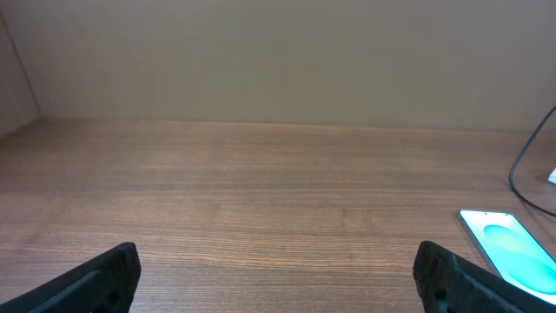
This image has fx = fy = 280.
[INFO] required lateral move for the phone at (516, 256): Right.
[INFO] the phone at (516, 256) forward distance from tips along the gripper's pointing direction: 16.3 cm.
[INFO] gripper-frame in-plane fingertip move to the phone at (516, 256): Right by 26.9 cm and down by 16.7 cm.
